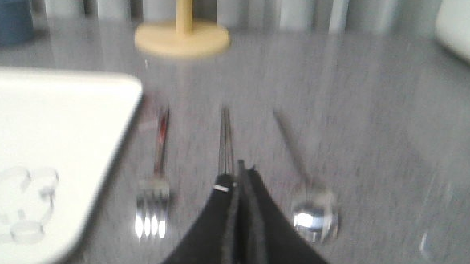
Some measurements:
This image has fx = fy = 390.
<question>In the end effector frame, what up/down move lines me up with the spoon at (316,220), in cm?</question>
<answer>Down: 11.6 cm.</answer>
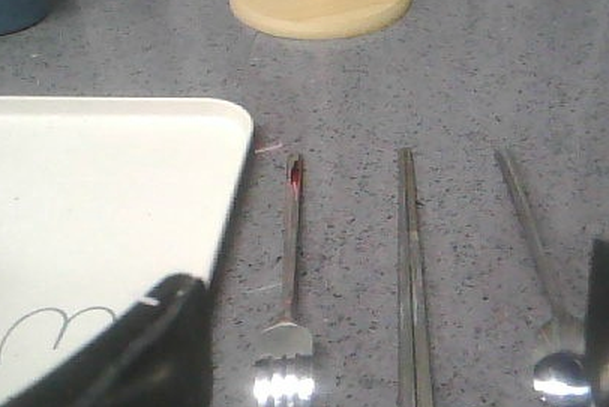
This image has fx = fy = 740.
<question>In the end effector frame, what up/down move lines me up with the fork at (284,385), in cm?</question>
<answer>Down: 14.0 cm.</answer>
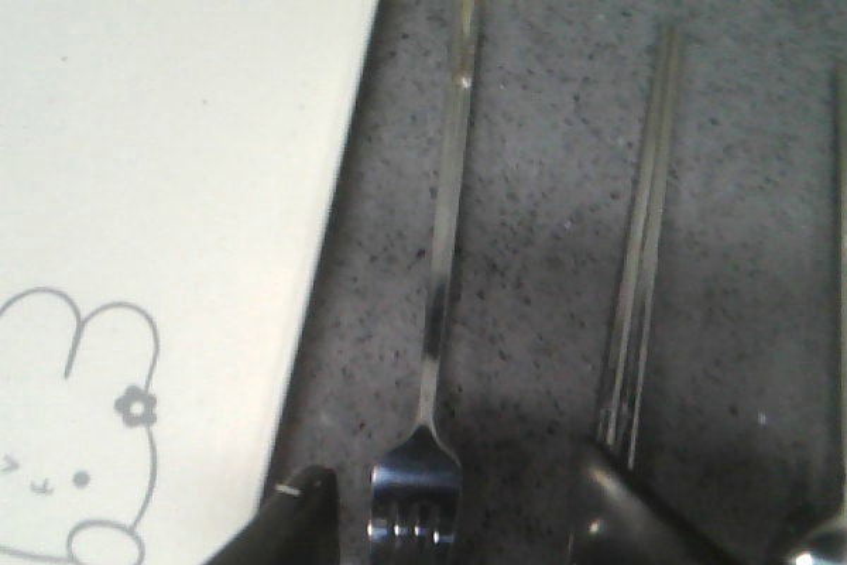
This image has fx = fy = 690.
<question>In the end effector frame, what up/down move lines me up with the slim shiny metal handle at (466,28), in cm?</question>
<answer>Up: 8.0 cm.</answer>
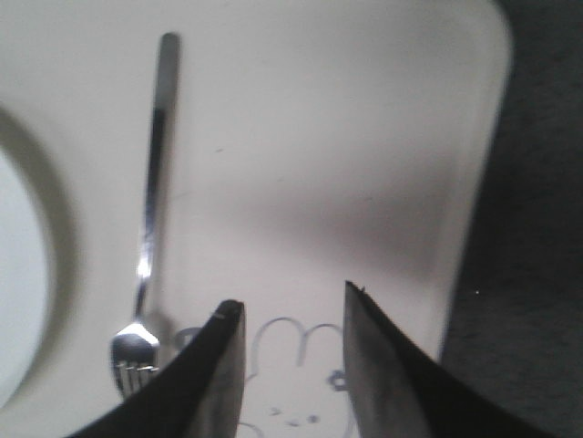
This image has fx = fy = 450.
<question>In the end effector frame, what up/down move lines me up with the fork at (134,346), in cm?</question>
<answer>Down: 6.7 cm.</answer>
